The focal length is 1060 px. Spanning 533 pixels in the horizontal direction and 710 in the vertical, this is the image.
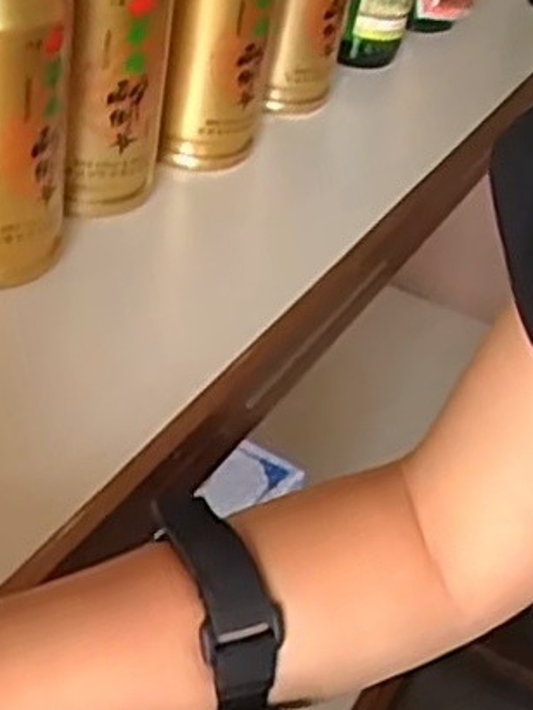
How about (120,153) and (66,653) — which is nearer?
(66,653)

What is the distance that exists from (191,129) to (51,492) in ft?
1.22

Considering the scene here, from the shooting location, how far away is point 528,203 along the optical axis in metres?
0.32

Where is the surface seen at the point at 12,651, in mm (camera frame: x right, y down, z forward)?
(-76, 89, 327)

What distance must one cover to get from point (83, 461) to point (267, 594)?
1.787 feet

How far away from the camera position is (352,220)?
3.157 feet

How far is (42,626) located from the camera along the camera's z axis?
334mm

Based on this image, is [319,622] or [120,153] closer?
[319,622]

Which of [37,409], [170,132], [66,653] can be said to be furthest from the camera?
[37,409]

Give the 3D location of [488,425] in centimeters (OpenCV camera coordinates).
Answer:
(7.2, 2.2, 34.9)

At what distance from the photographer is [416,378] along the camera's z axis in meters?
1.34

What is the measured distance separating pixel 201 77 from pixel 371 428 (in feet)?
2.54

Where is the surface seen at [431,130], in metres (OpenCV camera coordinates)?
(0.154, -0.208, 0.978)

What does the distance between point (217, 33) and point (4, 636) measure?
0.37 metres

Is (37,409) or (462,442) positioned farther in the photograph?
(37,409)

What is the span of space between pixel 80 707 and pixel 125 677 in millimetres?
16

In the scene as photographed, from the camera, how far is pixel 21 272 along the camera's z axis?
0.52m

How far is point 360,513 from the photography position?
0.39m

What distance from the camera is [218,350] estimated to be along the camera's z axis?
92.7cm

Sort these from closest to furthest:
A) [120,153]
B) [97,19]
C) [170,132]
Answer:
1. [97,19]
2. [120,153]
3. [170,132]

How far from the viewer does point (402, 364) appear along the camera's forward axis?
1335mm

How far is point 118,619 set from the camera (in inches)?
13.45
